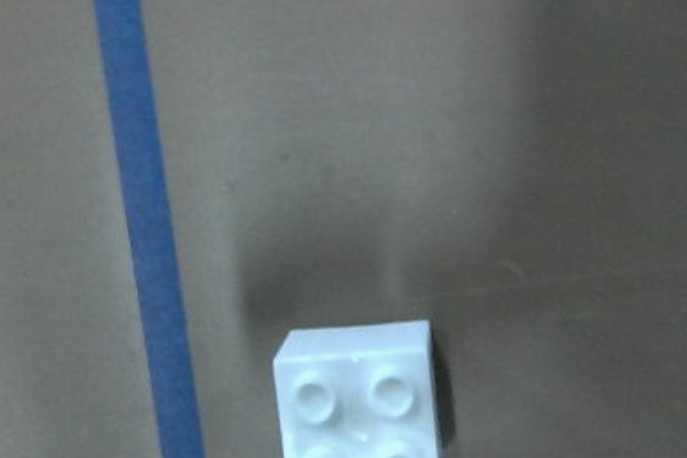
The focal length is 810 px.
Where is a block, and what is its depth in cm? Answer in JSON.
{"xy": [356, 409], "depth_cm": 16.5}
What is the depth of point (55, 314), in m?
0.187
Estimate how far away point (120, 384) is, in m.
0.189
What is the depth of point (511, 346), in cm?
18.7
